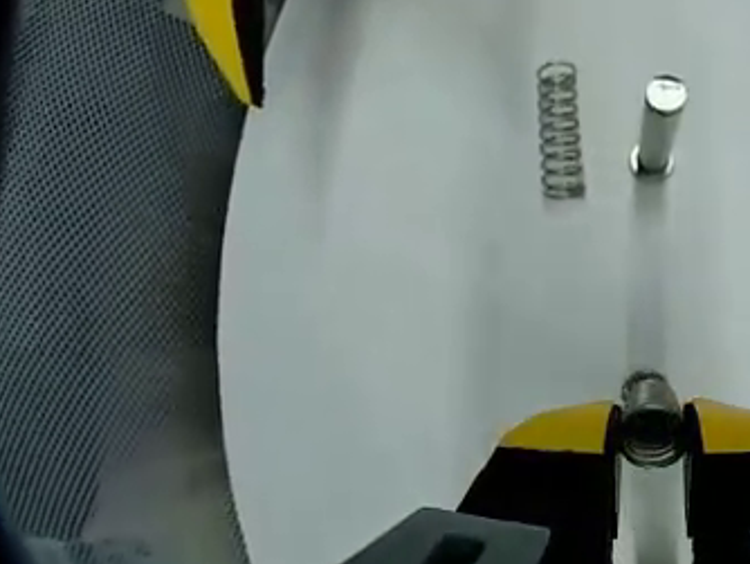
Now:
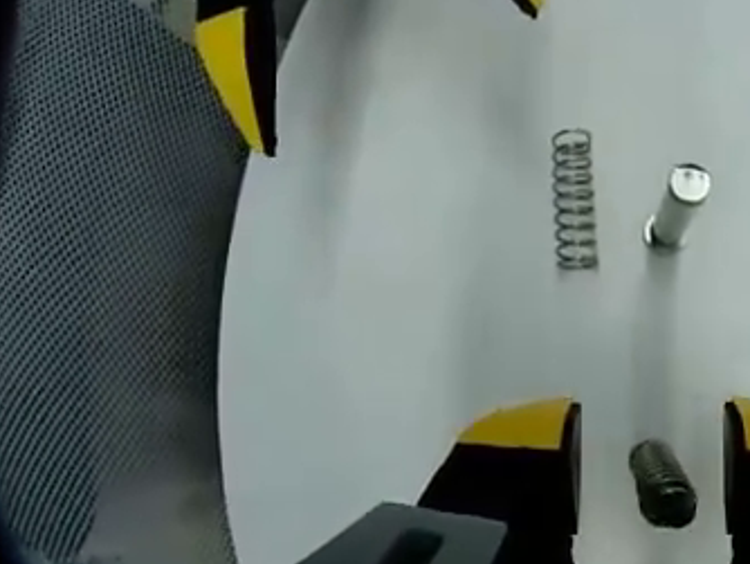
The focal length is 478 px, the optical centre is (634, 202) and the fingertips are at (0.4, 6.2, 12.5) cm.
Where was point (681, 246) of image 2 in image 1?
[668, 172]
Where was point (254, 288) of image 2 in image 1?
[251, 244]
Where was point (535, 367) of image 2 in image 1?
[531, 315]
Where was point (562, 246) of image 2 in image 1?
[547, 175]
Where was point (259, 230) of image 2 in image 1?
[255, 184]
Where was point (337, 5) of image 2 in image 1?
out of view
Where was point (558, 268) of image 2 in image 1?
[545, 199]
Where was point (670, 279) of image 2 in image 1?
[659, 209]
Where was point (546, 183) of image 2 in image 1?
[533, 116]
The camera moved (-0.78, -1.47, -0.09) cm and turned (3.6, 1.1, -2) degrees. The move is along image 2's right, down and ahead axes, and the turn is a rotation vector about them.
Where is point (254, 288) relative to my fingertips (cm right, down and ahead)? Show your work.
In image 1: (251, 244)
Lens distortion: too large to triangulate
Depth: about 15.9 cm
Right of the camera: about -16.8 cm
Down from the camera: about 3.8 cm
From the fingertips = (right, down, depth) - fingertips = (-16.8, 3.8, 15.9) - (0.4, 6.2, 12.5) = (-17.2, -2.4, 3.4) cm
Between the fingers? no
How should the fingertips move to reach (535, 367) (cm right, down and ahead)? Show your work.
In image 1: (531, 315)
Lens distortion: too large to triangulate
Depth: about 16.2 cm
Right of the camera: about -3.6 cm
Down from the camera: about 5.9 cm
From the fingertips = (right, down, depth) - fingertips = (-3.6, 5.9, 16.2) - (0.4, 6.2, 12.5) = (-4.0, -0.3, 3.7) cm
Between the fingers? no
